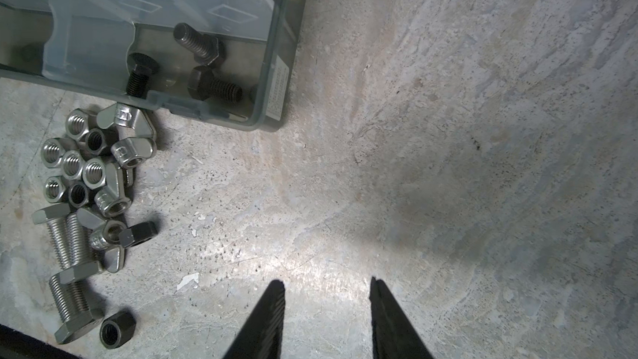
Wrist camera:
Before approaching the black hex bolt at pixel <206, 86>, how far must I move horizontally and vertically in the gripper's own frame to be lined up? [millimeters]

82 mm left, 47 mm up

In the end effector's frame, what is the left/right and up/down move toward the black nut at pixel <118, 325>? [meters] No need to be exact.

0.16 m left, 0.11 m down

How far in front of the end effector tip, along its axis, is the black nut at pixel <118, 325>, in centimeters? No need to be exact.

~5 cm

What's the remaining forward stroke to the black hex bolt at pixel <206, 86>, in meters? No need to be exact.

~0.12 m

